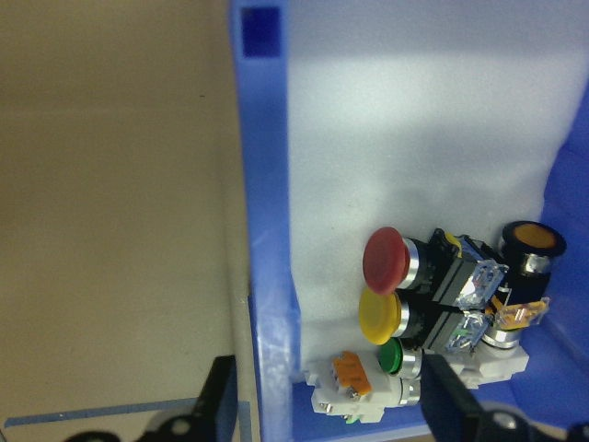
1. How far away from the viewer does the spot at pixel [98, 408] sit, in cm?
33.2
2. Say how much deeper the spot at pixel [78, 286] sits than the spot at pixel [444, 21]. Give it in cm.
7.2
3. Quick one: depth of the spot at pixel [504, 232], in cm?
25.8
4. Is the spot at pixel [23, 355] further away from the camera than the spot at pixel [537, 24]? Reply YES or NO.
YES
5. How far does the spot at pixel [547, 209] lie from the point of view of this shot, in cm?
26.3
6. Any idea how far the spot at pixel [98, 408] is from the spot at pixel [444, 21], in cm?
35.6
